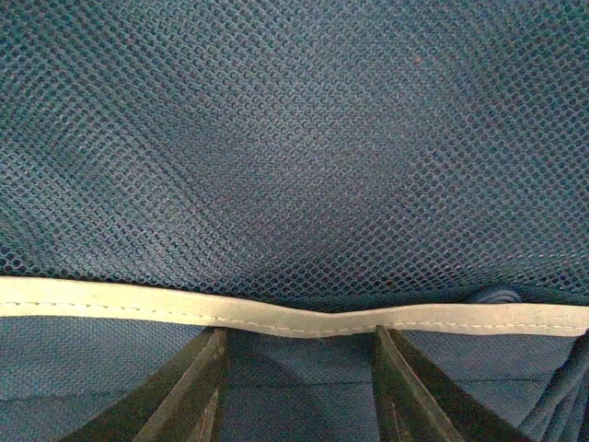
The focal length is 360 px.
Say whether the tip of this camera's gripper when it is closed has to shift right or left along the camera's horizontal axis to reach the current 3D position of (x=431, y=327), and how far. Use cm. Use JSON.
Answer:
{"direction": "right", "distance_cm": 3.4}

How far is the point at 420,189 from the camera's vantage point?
88 mm

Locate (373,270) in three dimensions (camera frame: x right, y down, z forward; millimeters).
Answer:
(20, 13, 93)

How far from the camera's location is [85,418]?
0.097 meters

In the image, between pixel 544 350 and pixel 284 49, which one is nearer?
pixel 284 49

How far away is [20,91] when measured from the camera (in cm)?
7.7

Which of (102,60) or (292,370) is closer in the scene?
(102,60)

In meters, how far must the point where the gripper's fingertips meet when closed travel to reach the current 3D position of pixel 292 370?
0.008

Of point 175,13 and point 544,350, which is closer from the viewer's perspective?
point 175,13

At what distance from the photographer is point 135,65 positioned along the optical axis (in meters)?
0.078

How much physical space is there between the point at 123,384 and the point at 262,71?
3.41 inches

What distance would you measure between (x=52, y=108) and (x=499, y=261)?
0.371 ft

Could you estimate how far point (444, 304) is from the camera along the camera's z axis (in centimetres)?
9.2

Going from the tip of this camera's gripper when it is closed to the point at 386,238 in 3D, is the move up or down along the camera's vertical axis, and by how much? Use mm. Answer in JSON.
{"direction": "up", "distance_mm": 29}

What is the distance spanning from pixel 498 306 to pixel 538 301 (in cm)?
1.3

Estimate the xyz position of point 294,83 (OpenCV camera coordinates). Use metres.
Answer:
(0.000, -0.031, 0.081)

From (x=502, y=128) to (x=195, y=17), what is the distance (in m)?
0.076

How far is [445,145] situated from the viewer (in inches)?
3.39

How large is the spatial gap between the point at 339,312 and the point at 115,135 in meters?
0.069

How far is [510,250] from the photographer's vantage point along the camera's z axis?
92 mm

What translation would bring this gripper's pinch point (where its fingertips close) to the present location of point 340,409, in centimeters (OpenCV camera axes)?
(1.2, 2.0, 0.7)

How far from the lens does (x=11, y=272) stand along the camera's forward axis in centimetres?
8.7

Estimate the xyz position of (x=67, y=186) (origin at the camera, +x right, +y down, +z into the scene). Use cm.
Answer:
(-5.2, -0.8, 8.2)

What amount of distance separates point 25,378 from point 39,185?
0.051 metres

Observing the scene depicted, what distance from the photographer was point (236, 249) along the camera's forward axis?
8.9 centimetres
